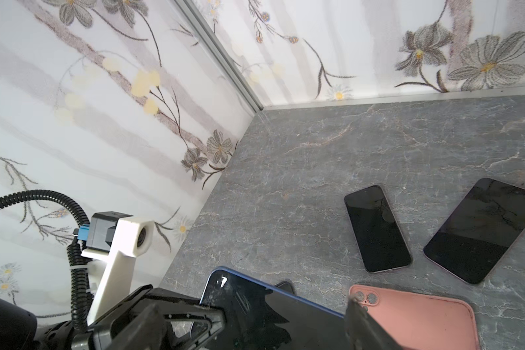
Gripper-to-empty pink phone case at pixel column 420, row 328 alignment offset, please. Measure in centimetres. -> Go 23.4 cm to the right and 21.2 cm down.
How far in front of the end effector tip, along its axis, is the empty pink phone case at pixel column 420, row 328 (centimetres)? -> 13.0 cm along the approach axis.
